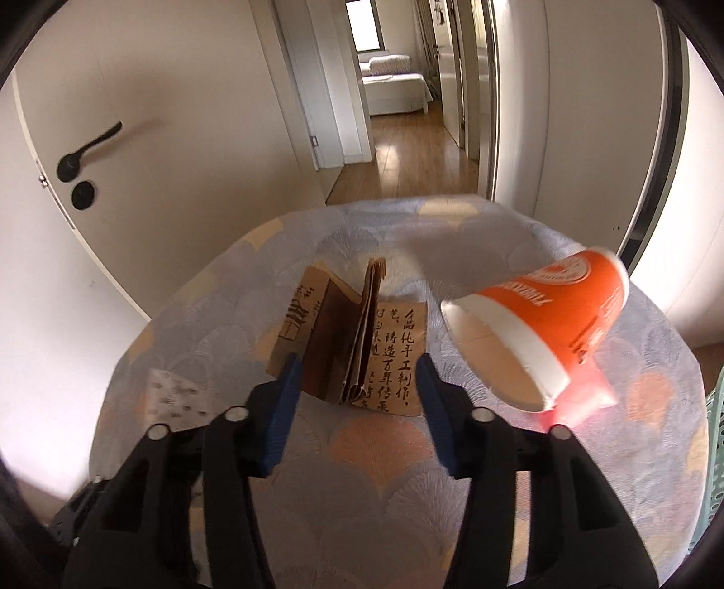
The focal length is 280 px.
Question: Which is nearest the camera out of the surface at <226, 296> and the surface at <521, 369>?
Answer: The surface at <521, 369>.

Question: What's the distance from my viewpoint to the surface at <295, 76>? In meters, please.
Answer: Approximately 1.600 meters.

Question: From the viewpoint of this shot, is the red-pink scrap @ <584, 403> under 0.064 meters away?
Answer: No.

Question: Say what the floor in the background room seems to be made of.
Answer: Wood or wood-look boards

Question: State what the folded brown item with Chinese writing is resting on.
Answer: A surface with a scalloped fan pattern

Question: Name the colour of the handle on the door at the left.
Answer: Black

